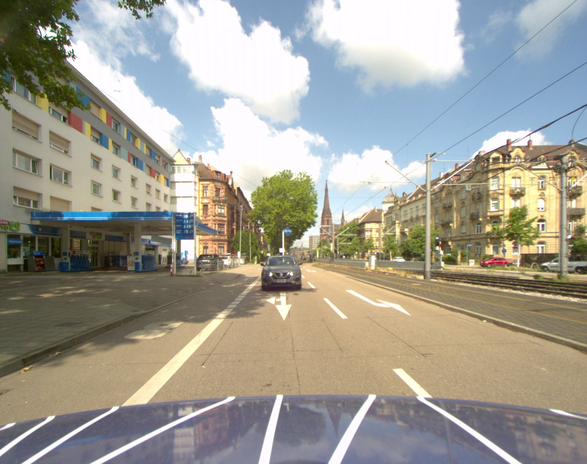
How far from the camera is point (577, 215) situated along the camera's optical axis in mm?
48039

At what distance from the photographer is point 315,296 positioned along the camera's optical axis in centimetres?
1084

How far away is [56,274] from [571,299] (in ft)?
102

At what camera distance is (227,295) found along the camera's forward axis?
11.6 metres

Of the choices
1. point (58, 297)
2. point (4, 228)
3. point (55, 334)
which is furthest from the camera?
point (4, 228)

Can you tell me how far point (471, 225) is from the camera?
176 feet

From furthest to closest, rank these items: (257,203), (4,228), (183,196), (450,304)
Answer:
(257,203) → (183,196) → (4,228) → (450,304)

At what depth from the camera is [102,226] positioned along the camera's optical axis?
25.8 m

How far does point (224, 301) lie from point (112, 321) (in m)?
4.15

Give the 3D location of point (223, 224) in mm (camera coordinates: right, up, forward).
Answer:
(-13368, 1384, 51593)

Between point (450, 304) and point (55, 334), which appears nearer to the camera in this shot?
point (55, 334)

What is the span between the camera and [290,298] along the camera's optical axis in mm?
10527

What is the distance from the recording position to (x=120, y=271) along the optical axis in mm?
24437

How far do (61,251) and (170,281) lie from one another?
21395 millimetres

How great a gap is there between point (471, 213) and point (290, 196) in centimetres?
3483

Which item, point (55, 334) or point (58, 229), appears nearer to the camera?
point (55, 334)

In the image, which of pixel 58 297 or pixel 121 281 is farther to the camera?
pixel 121 281

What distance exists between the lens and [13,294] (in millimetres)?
10422

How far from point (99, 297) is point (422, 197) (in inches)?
2905

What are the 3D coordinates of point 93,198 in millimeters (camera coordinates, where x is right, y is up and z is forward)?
(-21055, 3509, 28047)

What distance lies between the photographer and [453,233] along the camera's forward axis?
58.4m

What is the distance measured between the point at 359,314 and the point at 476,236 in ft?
178

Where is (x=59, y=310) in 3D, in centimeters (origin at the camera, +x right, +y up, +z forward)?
(-701, -233, 764)
